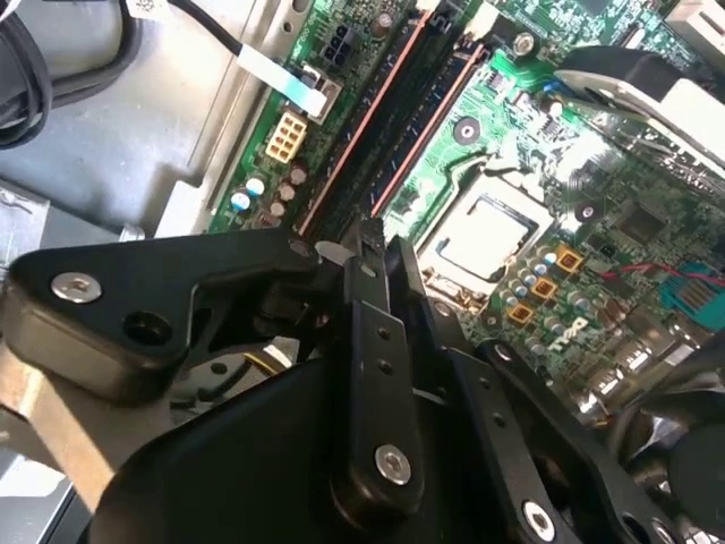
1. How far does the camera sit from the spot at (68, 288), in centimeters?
6.7
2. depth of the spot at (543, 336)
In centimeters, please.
25.6
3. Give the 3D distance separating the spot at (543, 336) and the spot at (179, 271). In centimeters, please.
22.4
